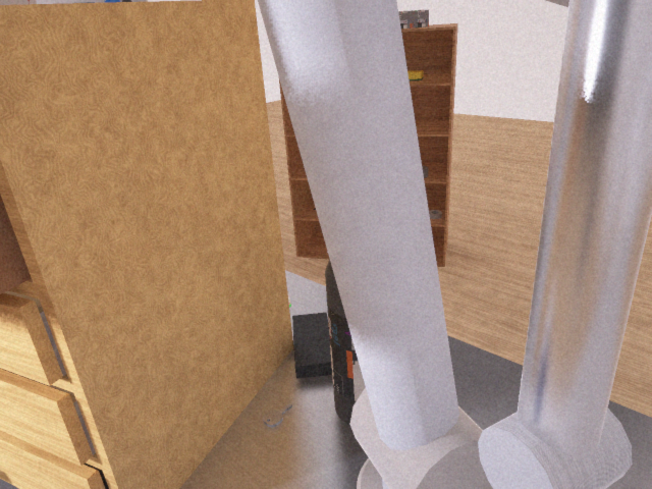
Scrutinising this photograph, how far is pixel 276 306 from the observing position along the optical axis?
645mm

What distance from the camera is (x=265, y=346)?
63.2cm

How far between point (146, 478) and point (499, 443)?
0.33 metres

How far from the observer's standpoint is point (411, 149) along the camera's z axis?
0.899 ft

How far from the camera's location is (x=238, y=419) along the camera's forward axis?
0.59 meters

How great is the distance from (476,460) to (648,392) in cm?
133.7

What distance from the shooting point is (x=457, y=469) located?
0.38 metres

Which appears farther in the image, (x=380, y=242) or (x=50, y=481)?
(x=50, y=481)

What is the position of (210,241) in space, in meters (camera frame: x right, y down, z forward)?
(-0.118, -0.003, 0.501)

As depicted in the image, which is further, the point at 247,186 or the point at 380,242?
the point at 247,186

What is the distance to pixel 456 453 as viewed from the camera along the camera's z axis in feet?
1.21

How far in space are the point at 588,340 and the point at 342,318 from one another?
28.3cm

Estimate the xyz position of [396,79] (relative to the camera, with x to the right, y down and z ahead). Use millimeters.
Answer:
(36, -85, 253)

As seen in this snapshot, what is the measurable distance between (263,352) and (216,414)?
10.3cm

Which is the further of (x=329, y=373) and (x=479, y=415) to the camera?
(x=329, y=373)

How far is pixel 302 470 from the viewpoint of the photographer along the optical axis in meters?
0.52

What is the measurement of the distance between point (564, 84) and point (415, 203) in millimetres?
99

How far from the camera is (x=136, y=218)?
0.41m

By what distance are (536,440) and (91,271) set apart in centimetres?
32.7

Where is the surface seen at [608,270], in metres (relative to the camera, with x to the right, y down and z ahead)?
(0.134, 0.012, 0.233)

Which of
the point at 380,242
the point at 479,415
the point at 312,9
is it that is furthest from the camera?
the point at 479,415

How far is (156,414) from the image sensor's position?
461mm

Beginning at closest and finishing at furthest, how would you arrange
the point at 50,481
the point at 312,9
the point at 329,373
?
the point at 312,9 < the point at 50,481 < the point at 329,373
